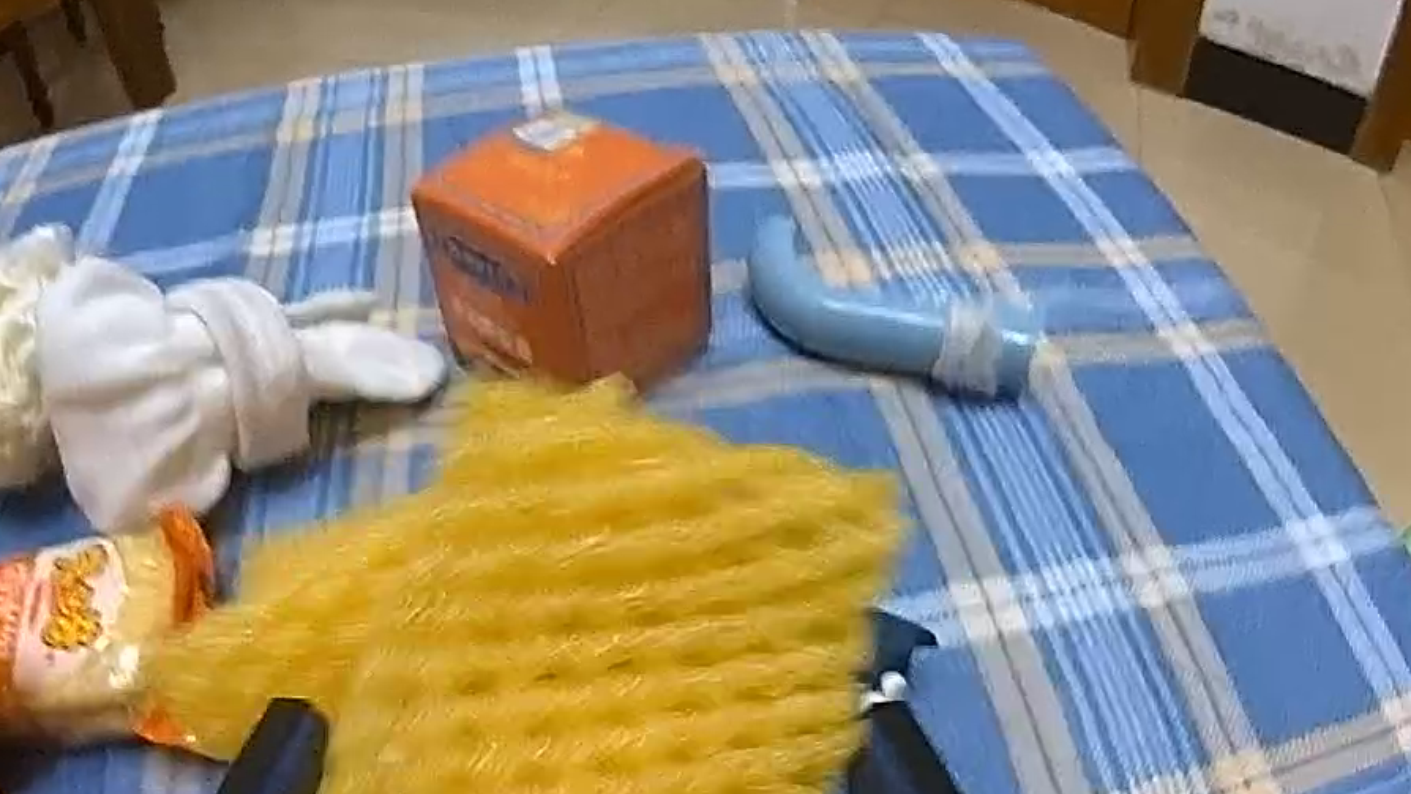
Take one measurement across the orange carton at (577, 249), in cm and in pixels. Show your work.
True size ≈ 5.8 cm
Opposite edges: (425, 249), (707, 249)
Size in pixels = 707 − 425 = 282 px
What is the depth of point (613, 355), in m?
0.197
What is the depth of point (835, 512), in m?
0.114
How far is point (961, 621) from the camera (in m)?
0.170
